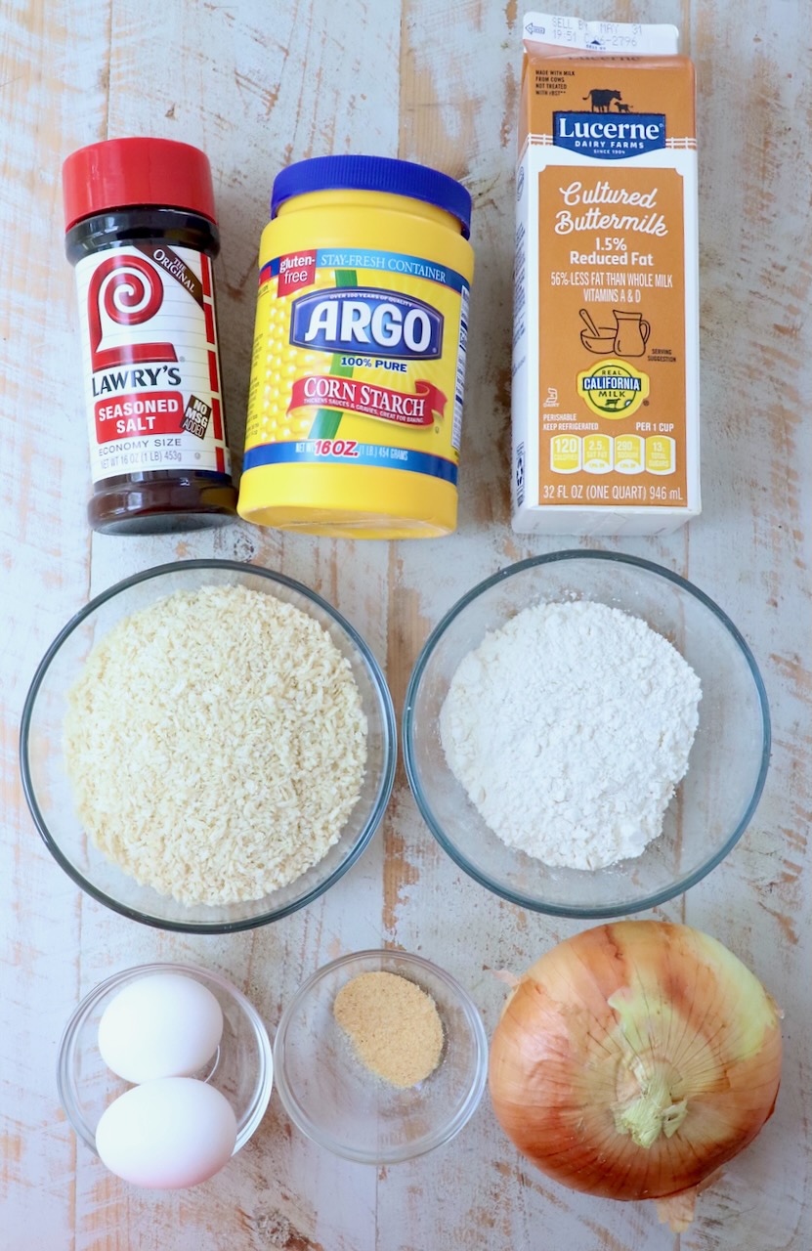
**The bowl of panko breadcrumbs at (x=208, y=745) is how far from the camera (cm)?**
58.5

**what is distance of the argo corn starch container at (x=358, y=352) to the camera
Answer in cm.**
56.2

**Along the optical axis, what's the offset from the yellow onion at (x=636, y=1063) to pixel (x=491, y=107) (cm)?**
8.6

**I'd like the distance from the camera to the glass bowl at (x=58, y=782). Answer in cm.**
61.8

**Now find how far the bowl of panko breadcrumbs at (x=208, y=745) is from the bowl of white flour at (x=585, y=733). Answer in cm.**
16.2

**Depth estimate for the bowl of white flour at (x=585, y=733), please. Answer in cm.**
58.9

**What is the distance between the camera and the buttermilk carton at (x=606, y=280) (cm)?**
57.8

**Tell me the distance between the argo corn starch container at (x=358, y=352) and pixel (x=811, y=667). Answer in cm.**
25.8

